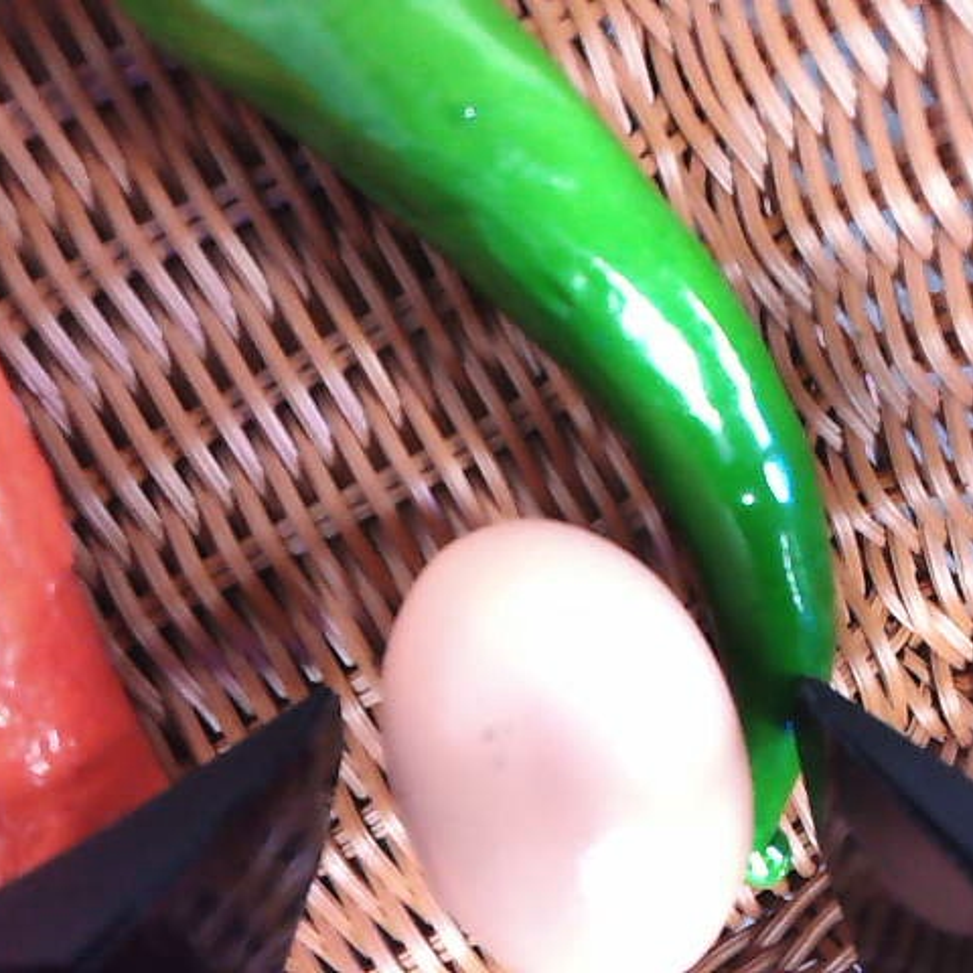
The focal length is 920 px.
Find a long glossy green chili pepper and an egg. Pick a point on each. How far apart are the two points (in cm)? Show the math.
Long glossy green chili pepper: pixel (599, 305), depth ≈ 10.8 cm
Egg: pixel (568, 751), depth ≈ 10.2 cm
Gap across the image ≈ 5.1 cm
Depth gap = 10.8 - 10.2 = 0.6 cm
Distance = √(gap across the image² + depth gap²) = √(5.1² + 0.6²) = 5.1 cm
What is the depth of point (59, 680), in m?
0.106
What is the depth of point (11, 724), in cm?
10.2
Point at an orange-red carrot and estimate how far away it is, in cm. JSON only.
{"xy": [3, 629], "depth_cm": 10.0}
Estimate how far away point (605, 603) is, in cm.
10.9
